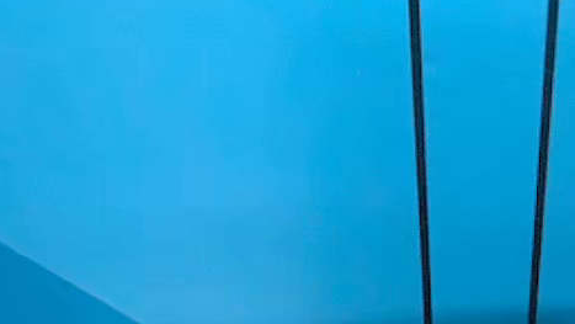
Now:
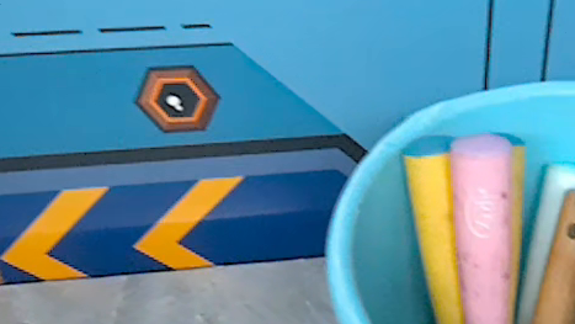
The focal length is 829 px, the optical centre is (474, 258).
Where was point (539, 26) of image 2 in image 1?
[521, 201]
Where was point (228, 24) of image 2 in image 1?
out of view
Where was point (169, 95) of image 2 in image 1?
out of view
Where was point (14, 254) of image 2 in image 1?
out of view
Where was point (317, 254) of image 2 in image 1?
out of view
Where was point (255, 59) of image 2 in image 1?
out of view
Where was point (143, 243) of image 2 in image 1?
out of view
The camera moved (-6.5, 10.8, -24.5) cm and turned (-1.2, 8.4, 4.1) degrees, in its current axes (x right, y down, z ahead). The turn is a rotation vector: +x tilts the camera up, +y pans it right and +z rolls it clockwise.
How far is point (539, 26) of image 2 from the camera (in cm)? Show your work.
Match in image 1: (521, 201)
Lens distortion: small, but non-square pixels can throw off triangulation
Estimated depth ≈ 50.6 cm
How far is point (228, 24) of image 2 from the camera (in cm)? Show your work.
Match in image 1: out of view, so can't triangulate
Estimated depth ≈ 46.8 cm
